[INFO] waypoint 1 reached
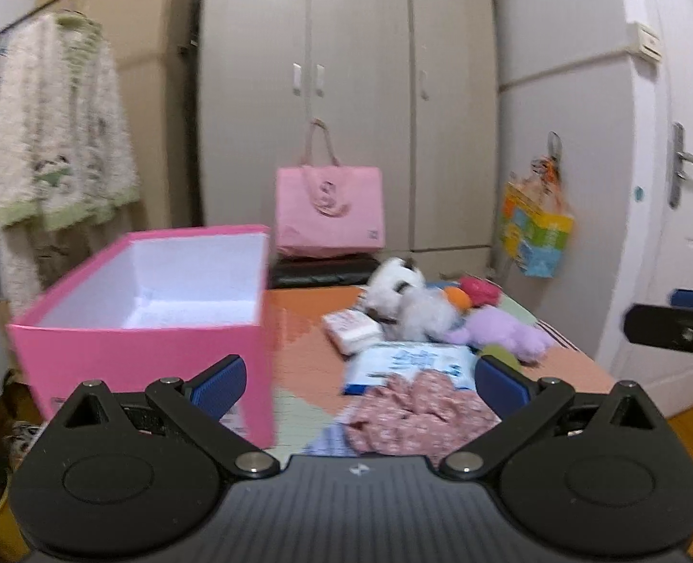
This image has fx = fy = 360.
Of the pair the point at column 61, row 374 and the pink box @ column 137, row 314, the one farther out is the pink box @ column 137, row 314.
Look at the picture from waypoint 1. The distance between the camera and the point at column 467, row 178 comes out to 47.3in.
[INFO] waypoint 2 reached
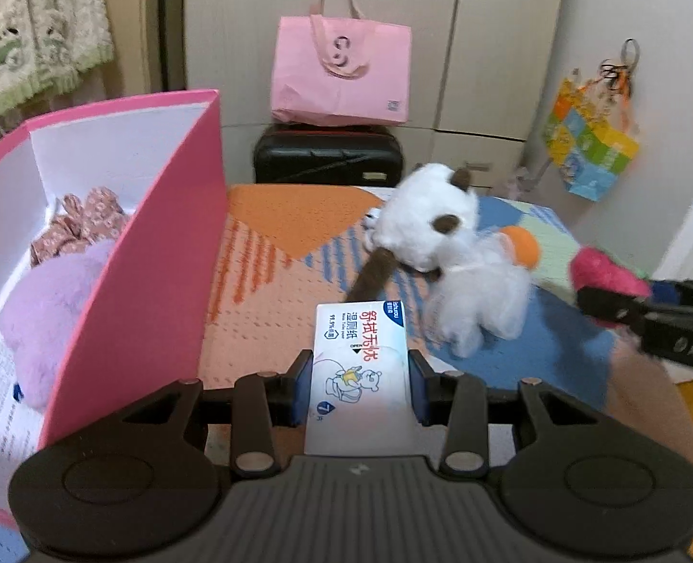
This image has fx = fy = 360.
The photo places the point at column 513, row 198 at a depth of 40.5in.
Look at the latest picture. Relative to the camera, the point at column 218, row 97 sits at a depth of 8.8in.
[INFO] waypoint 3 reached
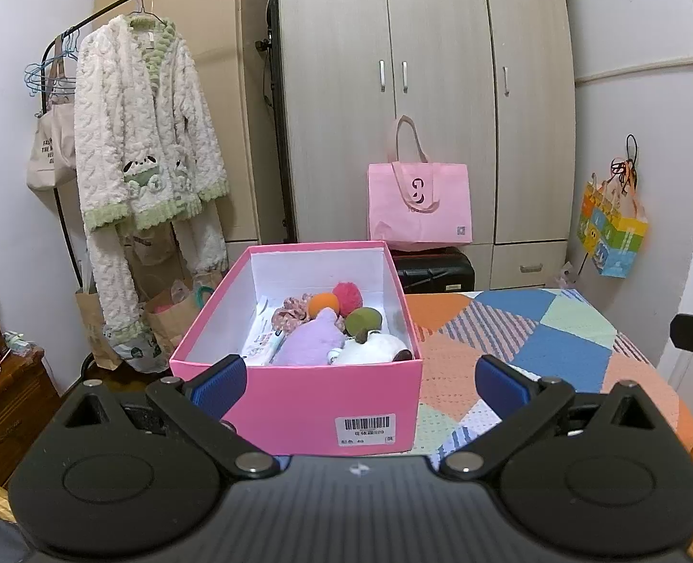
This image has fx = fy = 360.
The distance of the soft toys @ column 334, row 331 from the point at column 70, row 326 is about 54.1in.
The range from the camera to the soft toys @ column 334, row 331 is 15.4in.
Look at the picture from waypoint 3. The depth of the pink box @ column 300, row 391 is 10.3in.
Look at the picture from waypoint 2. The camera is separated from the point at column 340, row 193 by 13.4in.
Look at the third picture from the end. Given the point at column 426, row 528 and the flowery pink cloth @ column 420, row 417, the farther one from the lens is the flowery pink cloth @ column 420, row 417.
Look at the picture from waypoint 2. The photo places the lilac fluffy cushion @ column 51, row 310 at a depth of 5.1in.
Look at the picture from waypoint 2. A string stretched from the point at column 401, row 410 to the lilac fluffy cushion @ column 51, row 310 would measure 6.6in.
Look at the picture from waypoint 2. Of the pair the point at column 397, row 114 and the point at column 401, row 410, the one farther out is the point at column 397, row 114.
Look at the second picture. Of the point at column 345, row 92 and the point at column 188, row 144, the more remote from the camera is the point at column 345, row 92.
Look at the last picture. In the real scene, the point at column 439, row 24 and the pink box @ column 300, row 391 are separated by 45.8in, point to point.
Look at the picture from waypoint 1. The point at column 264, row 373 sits 8.7in from the camera.
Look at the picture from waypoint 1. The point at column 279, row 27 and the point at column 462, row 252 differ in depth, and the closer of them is the point at column 279, row 27.
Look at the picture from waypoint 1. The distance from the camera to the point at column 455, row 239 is 50.3in.
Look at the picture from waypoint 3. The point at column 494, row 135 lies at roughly 41.7in from the camera.
